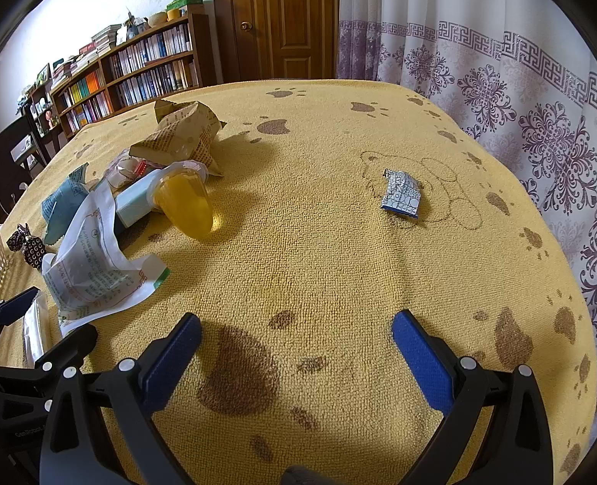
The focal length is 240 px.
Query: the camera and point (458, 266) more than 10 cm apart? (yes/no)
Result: Yes
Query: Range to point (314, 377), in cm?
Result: 9.4
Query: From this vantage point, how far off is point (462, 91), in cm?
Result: 34.9
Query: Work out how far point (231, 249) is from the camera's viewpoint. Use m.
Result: 0.139
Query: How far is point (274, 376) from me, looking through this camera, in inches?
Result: 3.7
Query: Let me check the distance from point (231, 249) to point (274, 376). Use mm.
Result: 78
